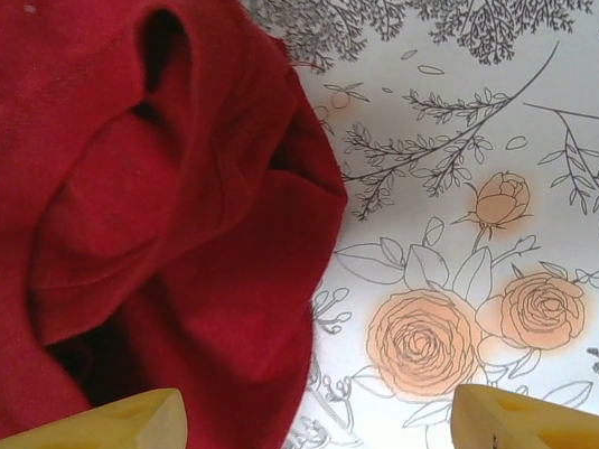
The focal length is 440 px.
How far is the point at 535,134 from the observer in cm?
14.5

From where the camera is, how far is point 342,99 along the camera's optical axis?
0.530ft

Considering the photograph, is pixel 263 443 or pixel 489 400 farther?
pixel 263 443

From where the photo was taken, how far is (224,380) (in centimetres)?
15.3

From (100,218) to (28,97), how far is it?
0.047m

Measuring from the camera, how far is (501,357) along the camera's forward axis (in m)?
0.145

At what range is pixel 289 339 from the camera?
0.157m

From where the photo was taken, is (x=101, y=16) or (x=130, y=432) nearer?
(x=130, y=432)

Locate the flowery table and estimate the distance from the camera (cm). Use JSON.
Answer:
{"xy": [489, 140], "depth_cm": 14.8}

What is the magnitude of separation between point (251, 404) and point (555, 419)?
0.106 meters

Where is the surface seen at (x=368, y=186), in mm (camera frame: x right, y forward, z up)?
(25, 158, 14)

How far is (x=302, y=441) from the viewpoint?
162 mm

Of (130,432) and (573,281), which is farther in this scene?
(573,281)

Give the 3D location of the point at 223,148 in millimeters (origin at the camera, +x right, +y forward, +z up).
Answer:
(-22, 129, 22)

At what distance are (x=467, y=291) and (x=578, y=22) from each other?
0.096 metres

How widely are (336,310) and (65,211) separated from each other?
9.8 centimetres

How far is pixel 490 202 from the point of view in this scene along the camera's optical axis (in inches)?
5.81

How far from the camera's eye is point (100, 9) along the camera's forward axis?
0.141 m
